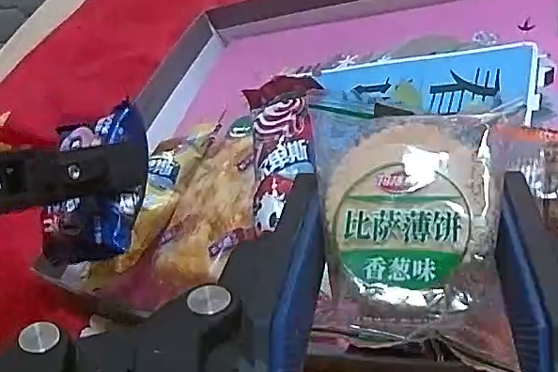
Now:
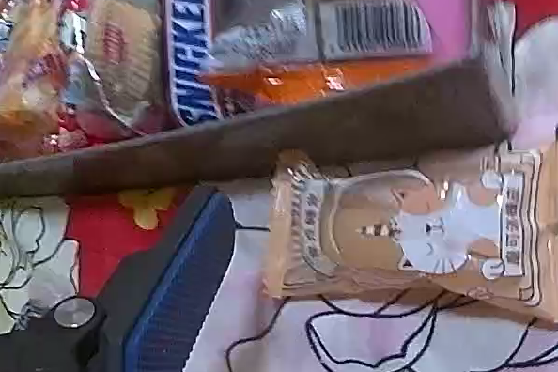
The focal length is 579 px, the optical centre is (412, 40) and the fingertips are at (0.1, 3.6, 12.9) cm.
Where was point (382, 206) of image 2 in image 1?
out of view
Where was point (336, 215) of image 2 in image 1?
out of view
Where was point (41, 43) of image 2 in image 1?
[231, 213]
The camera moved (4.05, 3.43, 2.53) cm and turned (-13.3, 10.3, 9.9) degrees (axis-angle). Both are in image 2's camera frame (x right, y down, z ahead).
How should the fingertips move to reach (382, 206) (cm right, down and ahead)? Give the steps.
Same point in image 1: out of view, so can't triangulate
Depth by eye ~ 12.3 cm
Right of the camera = (x - centre x) * depth / focal length = (382 - 412) * 12.3 / 579 = -0.6 cm
Down from the camera = (y - centre y) * depth / focal length = (206 - 40) * 12.3 / 579 = 3.5 cm
Offset = (right, down, depth) - fingertips = (-0.6, 3.5, 12.3) - (0.1, 3.6, 12.9) = (-0.7, -0.1, -0.6) cm
Between the fingers? yes
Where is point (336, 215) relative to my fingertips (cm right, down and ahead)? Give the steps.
Same point in image 1: out of view, so can't triangulate
Depth by eye ~ 12.6 cm
Right of the camera ~ -1.7 cm
Down from the camera ~ 4.0 cm
Offset = (right, down, depth) - fingertips = (-1.7, 4.0, 12.6) - (0.1, 3.6, 12.9) = (-1.8, 0.4, -0.3) cm
Between the fingers? yes
